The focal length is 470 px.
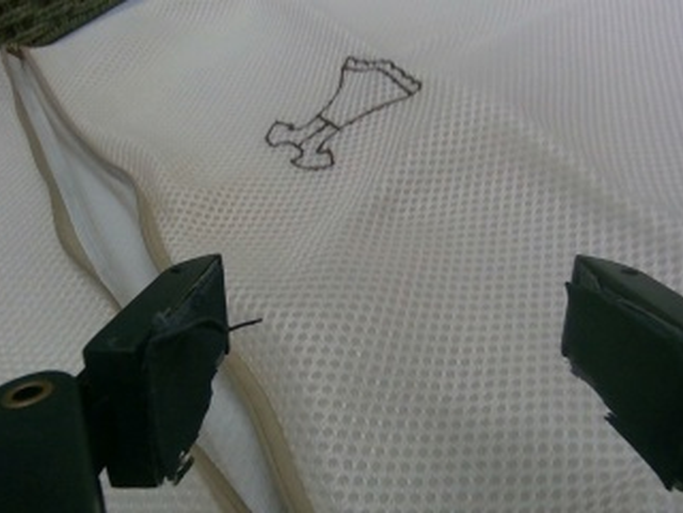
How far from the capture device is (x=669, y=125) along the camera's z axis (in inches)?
8.23

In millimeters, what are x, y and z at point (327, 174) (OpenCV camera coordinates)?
(-6, -36, 206)

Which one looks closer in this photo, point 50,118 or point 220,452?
point 220,452

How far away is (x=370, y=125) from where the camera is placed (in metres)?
0.221

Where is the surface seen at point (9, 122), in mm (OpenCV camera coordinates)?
(-174, -70, 247)

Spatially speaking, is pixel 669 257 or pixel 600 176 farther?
pixel 600 176

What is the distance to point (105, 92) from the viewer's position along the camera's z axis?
10.22 inches

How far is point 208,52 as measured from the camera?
10.96 inches

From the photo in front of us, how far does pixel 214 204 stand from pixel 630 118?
19.5 centimetres

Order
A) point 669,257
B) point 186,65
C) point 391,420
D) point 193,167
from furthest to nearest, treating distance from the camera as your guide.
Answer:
point 186,65
point 193,167
point 669,257
point 391,420

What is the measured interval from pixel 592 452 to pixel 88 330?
0.167 m

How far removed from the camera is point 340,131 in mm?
222

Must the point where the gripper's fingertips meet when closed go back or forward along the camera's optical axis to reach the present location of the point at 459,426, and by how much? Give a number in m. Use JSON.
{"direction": "forward", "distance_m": 0.022}

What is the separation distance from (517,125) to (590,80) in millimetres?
73

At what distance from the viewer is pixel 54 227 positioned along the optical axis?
0.197 meters

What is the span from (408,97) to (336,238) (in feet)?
0.300

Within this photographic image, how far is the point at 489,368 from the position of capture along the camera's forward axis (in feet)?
0.469

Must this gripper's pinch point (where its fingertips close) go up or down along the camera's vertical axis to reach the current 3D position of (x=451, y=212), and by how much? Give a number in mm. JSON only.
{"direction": "up", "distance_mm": 24}

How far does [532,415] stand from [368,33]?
23.2cm

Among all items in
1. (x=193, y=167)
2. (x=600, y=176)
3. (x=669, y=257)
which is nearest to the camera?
(x=669, y=257)

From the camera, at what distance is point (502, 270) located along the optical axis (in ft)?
0.541

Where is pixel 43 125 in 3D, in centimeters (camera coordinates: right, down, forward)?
(-15.4, -6.8, 24.3)

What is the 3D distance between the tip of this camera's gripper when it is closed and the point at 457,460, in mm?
57

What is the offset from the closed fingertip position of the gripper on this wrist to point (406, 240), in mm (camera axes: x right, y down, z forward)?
(13, -12, 64)

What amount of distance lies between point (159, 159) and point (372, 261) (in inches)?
4.75

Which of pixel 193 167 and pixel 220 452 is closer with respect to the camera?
pixel 220 452

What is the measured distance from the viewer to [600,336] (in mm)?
81
